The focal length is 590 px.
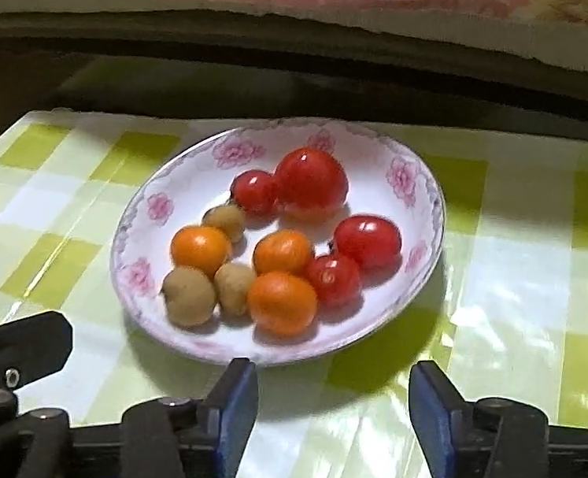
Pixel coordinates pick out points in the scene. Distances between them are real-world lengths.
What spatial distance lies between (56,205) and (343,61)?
227 mm

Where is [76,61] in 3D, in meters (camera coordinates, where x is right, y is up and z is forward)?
(-0.189, 0.152, 0.467)

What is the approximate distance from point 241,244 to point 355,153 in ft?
0.294

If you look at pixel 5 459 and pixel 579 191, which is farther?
pixel 579 191

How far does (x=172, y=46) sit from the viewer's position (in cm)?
42.7

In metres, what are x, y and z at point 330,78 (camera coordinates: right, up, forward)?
(0.023, 0.104, 0.372)

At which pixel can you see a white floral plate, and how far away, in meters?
(422, 176), 0.319 meters

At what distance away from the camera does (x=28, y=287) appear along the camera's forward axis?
1.138 feet

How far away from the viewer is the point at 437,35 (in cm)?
33.0

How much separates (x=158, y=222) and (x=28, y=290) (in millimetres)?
97

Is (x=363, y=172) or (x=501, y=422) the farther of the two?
(x=363, y=172)

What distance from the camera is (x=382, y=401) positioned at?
26.4cm

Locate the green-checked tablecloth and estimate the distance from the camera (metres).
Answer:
(579, 259), 0.298 metres

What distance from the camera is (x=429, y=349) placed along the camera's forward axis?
0.280 metres

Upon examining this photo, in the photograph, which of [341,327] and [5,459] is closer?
[5,459]

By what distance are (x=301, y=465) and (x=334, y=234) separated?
121mm

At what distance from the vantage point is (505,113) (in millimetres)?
335

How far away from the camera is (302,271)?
0.972ft

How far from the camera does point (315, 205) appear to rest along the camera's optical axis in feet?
1.075
